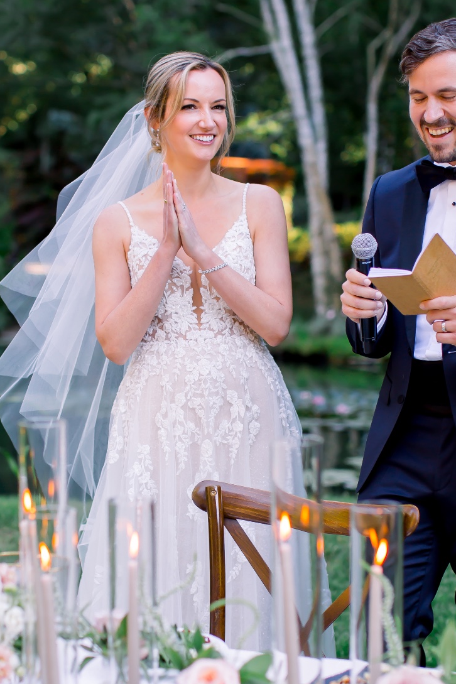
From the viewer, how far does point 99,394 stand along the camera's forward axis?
3.44m

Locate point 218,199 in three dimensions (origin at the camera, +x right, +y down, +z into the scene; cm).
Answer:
(-3, -45, 324)

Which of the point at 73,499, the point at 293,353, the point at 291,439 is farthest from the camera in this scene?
the point at 293,353

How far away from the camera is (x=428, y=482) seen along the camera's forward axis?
8.78 feet

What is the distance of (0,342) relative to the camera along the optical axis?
1605 centimetres

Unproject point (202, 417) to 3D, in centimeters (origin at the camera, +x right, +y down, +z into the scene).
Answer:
(-8, 23, 312)

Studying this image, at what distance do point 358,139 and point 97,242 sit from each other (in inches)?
653

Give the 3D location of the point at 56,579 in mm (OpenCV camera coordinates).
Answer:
(-241, 333, 1431)

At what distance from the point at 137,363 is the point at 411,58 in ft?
4.00

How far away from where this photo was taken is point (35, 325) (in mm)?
3411

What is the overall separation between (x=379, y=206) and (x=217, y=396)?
29.4 inches

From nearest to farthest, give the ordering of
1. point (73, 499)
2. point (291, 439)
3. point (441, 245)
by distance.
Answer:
point (441, 245) < point (291, 439) < point (73, 499)

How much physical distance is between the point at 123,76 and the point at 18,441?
16.9 m

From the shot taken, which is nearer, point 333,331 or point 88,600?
point 88,600

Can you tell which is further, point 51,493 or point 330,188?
point 330,188

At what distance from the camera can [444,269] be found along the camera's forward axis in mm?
2298

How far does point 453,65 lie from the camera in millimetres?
2512

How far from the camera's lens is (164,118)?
3099mm

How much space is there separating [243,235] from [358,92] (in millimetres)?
15483

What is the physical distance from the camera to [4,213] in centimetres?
2102

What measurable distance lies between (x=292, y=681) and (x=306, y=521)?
0.78ft

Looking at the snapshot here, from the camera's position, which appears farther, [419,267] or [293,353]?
[293,353]

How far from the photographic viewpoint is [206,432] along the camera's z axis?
3.13 meters
